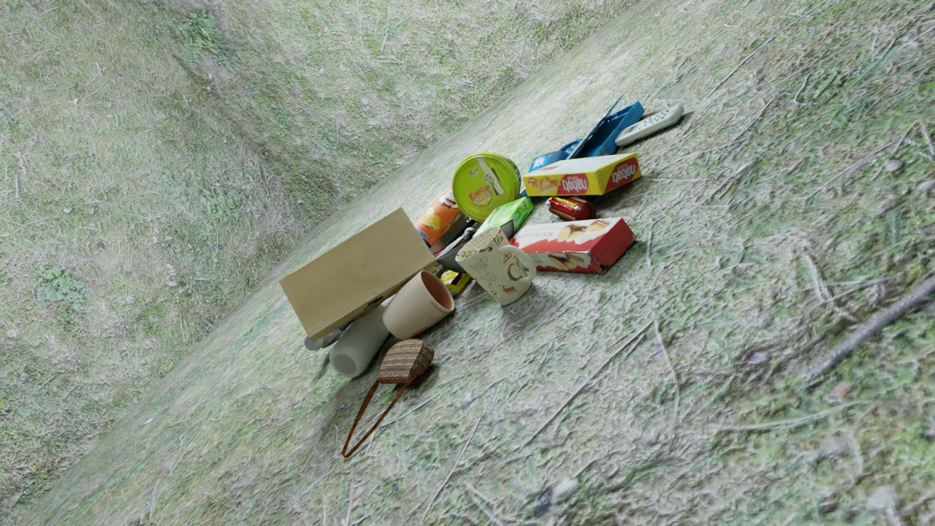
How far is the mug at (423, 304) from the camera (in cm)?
113.9
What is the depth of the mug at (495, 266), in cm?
97.5
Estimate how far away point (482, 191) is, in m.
1.363
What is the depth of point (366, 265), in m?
1.103
